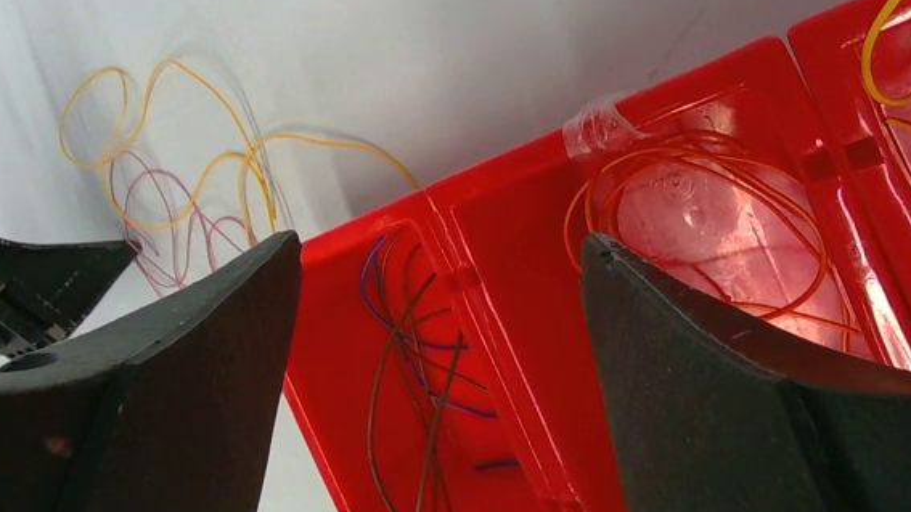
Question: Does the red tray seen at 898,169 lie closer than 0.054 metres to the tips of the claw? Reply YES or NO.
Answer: NO

